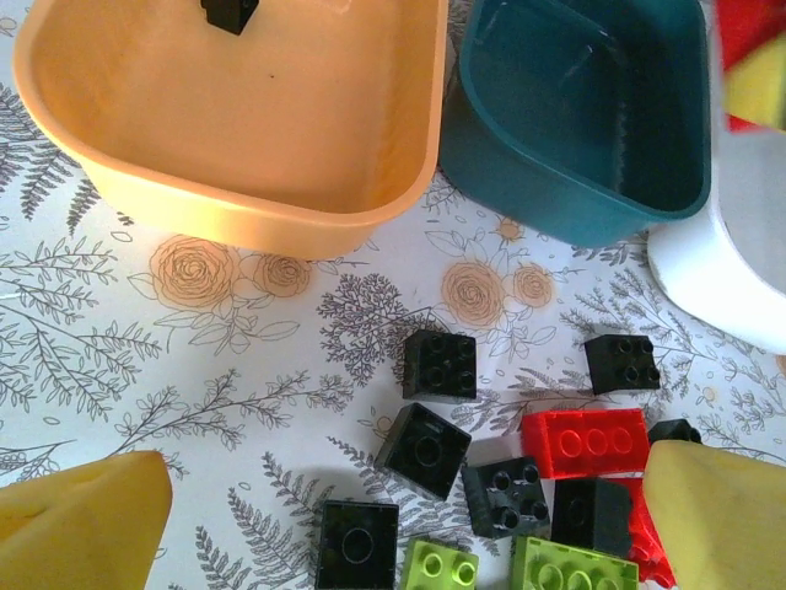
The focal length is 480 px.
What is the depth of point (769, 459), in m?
0.30
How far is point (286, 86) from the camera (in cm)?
27.6
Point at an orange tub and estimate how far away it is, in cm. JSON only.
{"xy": [283, 138], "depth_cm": 26.3}
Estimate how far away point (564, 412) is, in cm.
23.7
